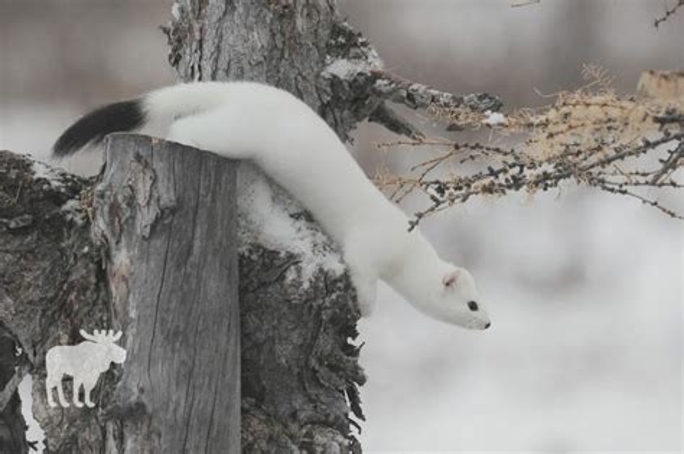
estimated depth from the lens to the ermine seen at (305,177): 101.9 centimeters
